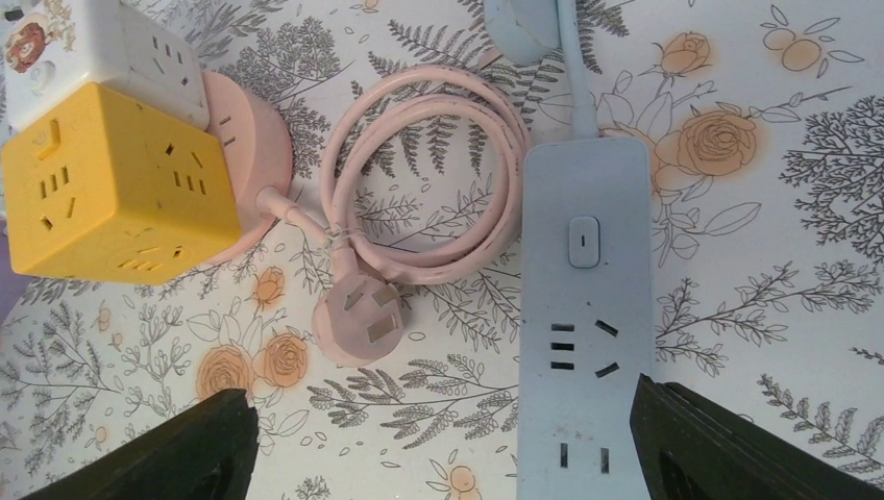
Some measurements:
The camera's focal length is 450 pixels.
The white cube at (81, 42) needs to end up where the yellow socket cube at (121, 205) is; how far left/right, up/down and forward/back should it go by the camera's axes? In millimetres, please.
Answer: 30 mm to the right, 67 mm down and 20 mm back
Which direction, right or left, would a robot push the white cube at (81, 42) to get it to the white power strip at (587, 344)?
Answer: Right
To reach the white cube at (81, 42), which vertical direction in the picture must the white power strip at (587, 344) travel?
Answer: Up
